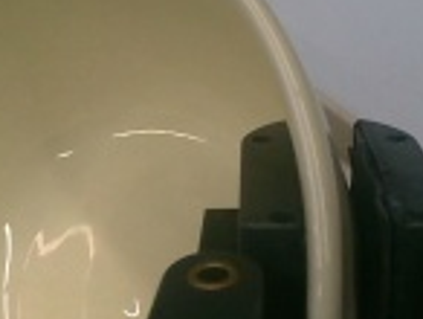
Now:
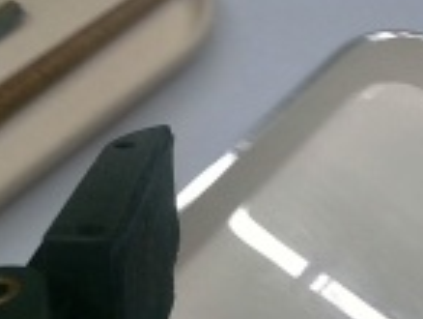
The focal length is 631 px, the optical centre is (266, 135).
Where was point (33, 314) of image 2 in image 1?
on the gripper
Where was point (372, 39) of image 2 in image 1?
out of view
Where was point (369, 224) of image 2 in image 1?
out of view
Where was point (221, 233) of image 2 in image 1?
out of view
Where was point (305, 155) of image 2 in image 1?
out of view
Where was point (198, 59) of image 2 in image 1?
out of view
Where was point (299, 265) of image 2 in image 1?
out of view
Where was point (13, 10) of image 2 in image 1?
out of view
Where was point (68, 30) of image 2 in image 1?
out of view
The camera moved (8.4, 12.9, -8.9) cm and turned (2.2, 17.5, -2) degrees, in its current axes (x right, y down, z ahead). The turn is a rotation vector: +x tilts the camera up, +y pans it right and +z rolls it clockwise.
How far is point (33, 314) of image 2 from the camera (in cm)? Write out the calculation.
Same point in image 1: it moves with the camera, so can't triangulate
Depth by eye: about 6.3 cm
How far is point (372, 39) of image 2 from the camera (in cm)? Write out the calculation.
Same point in image 1: out of view, so can't triangulate
Depth by eye: about 23.3 cm
